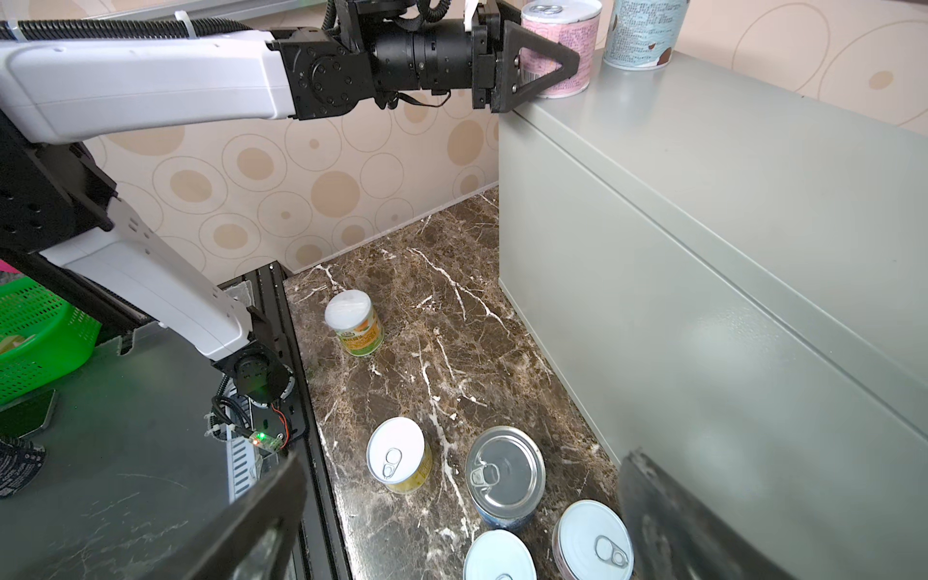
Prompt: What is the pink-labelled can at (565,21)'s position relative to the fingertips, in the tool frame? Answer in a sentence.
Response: You'd move 9.4 centimetres right, 15.5 centimetres up and 29.4 centimetres forward.

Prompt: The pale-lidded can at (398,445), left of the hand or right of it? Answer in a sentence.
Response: That's left.

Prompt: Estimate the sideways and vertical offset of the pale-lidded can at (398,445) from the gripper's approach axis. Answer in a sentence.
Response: The sideways and vertical offset from the gripper's axis to the pale-lidded can at (398,445) is 8.2 centimetres left and 27.4 centimetres down.

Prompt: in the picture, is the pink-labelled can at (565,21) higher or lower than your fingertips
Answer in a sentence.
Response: The pink-labelled can at (565,21) is higher in the picture.

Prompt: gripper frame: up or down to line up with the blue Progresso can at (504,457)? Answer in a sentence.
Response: In the end effector's frame, pointing straight at the blue Progresso can at (504,457) requires the gripper to move down.

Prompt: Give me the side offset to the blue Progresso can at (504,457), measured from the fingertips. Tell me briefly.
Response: About 4.7 centimetres right.

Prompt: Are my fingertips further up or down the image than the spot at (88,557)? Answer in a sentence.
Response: The fingertips are further up in the image.

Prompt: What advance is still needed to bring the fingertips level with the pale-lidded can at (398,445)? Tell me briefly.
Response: 22.7 centimetres forward.

